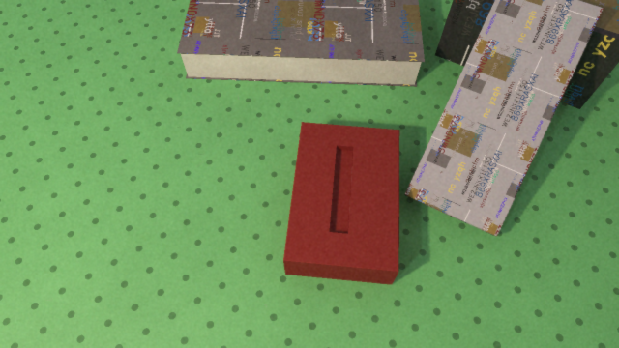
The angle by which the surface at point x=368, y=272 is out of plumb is 2°.
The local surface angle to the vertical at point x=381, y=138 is 90°.
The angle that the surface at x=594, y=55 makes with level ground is 90°.
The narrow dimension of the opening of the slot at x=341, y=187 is 13 millimeters.
